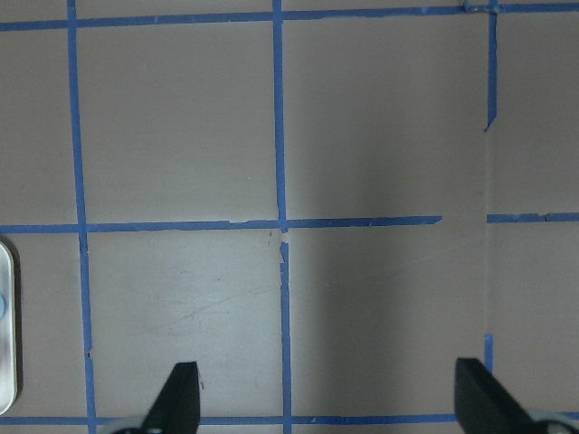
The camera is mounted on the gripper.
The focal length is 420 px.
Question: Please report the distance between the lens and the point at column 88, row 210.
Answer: Roughly 0.497 m.

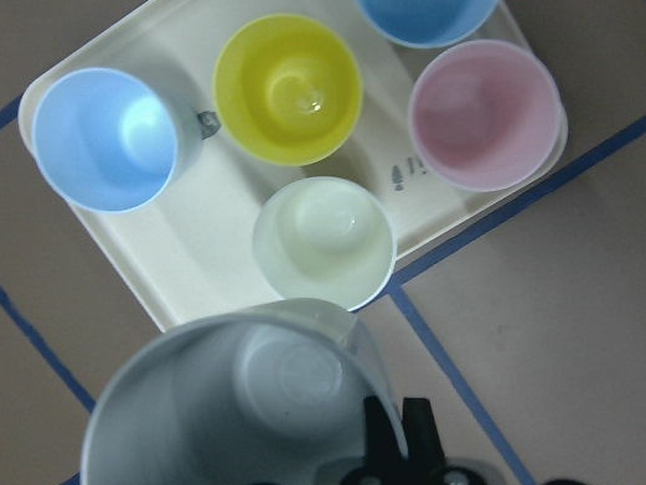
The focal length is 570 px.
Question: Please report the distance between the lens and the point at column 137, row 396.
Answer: Roughly 0.165 m.

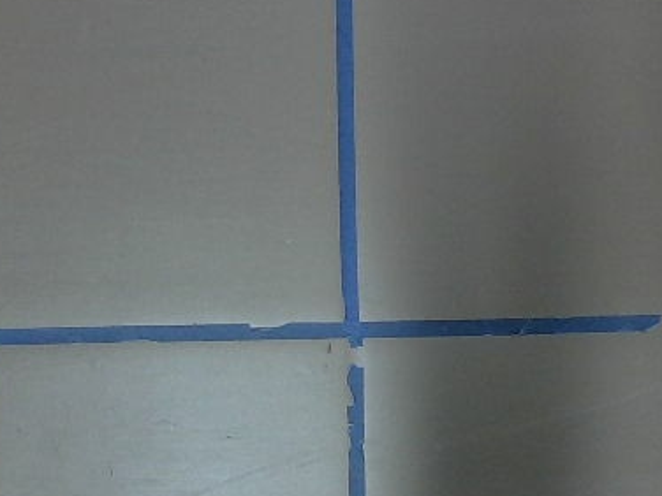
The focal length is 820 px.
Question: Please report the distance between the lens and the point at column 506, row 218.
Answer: Roughly 0.487 m.

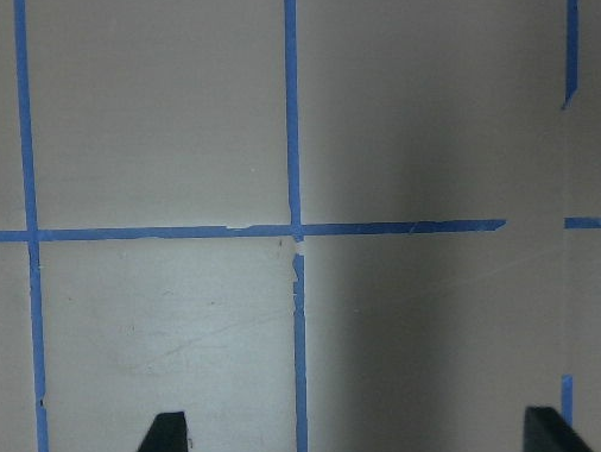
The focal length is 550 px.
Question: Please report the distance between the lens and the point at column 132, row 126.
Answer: Roughly 0.491 m.

